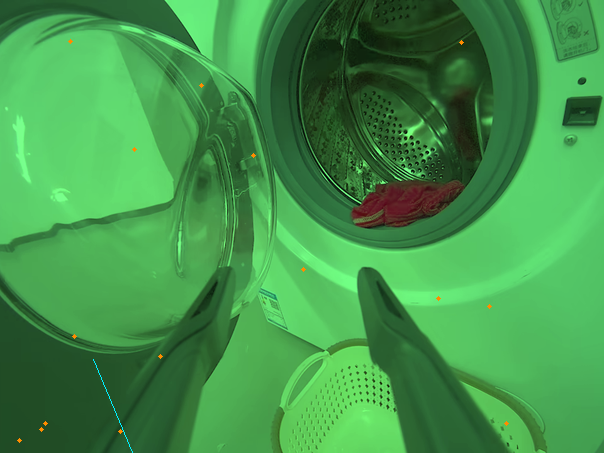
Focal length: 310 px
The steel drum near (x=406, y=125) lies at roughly 72 cm from the camera.
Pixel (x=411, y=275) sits 42 cm from the camera.
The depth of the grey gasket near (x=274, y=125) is 47 cm.
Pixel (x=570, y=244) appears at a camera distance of 28 cm.
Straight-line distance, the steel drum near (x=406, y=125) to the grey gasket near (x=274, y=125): 38 cm.
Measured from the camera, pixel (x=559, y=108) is 26 cm away.
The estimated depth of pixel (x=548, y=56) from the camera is 25 cm.
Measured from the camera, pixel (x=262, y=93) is 44 cm away.
